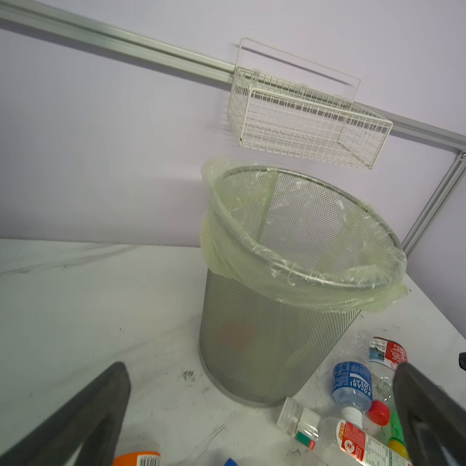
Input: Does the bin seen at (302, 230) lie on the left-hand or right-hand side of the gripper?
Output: Right.
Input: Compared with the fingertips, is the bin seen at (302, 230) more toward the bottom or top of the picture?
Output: Top.
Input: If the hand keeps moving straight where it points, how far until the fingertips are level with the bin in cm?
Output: 38.4 centimeters.
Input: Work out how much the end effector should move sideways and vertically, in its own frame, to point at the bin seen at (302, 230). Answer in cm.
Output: Right by 7.3 centimeters / down by 14.0 centimeters.
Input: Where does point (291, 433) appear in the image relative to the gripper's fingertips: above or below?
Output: Below.
